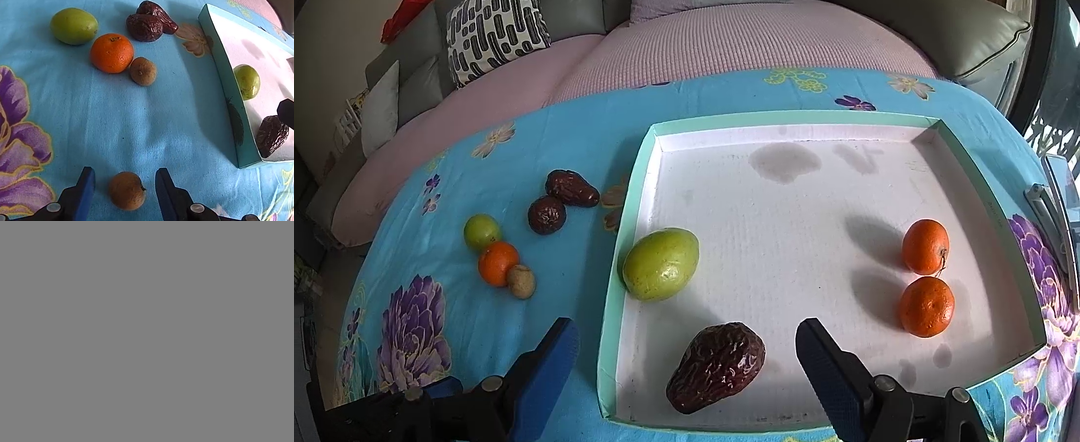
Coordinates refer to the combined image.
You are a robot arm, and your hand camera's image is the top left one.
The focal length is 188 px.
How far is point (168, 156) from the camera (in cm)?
14.9
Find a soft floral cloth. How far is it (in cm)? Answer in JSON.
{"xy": [89, 121], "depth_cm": 14.6}
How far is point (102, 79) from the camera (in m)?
0.165
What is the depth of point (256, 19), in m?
0.319
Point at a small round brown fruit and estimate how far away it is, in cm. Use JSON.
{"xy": [127, 191], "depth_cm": 11.5}
